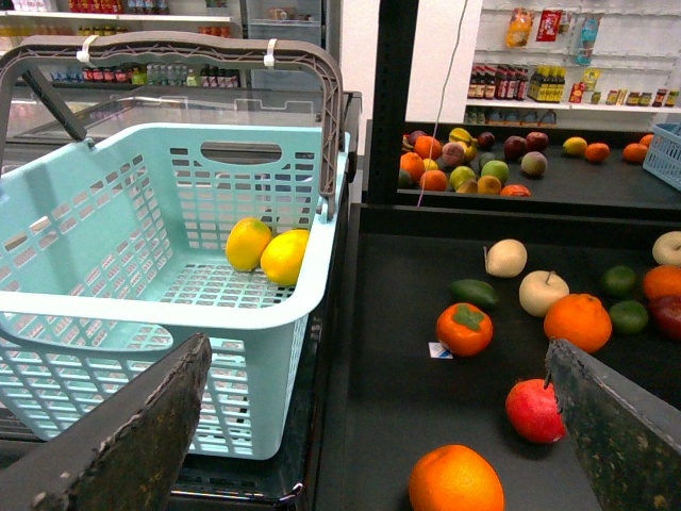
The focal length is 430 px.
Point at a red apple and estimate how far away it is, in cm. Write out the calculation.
Location: (536, 410)
Endpoints: (524, 380), (541, 443)
Apparent size = sqrt((541 - 524)**2 + (443 - 380)**2) = 65 px
True size ~ 7.7 cm
Depth = focal length * true size / apparent size = 430 * 7.7 / 65 = 50.9 cm
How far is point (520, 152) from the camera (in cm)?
154.6
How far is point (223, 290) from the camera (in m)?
0.541
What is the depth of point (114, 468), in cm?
6.6
